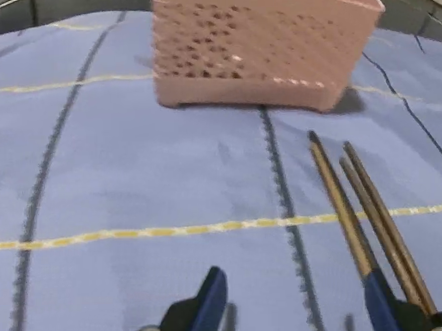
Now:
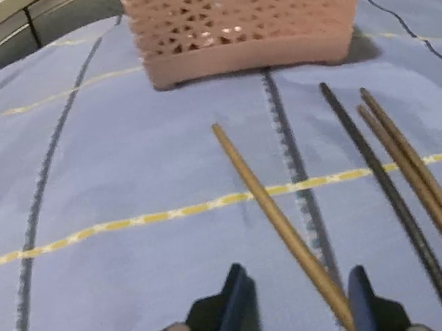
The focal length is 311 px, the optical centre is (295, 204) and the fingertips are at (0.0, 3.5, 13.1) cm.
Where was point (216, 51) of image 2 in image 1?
[225, 83]
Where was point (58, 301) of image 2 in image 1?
[61, 298]
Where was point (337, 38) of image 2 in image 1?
[332, 91]
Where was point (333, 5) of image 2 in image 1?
[337, 63]
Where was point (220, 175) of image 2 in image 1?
[220, 201]
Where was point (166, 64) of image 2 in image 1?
[178, 84]
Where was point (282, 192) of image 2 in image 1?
[272, 225]
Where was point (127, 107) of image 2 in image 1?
[132, 115]
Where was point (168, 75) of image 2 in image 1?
[176, 95]
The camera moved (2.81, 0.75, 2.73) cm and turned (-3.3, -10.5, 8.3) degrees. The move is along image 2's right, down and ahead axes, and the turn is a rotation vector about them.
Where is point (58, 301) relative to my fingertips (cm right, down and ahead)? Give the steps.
Match in image 1: (61, 298)
Lens distortion: too large to triangulate
Estimated depth: about 11.4 cm
Right of the camera: about -11.6 cm
Down from the camera: about 4.8 cm
Offset = (right, down, depth) - fingertips = (-11.6, 4.8, 11.4) - (0.0, 3.5, 13.1) = (-11.6, 1.3, -1.7) cm
Between the fingers? no
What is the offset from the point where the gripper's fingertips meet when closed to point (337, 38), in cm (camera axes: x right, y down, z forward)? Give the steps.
Match in image 1: (332, 91)
Lens distortion: too large to triangulate
Estimated depth: about 20.2 cm
Right of the camera: about 3.1 cm
Down from the camera: about -12.0 cm
Offset = (right, down, depth) - fingertips = (3.1, -12.0, 20.2) - (0.0, 3.5, 13.1) = (3.1, -15.5, 7.1) cm
Between the fingers? no
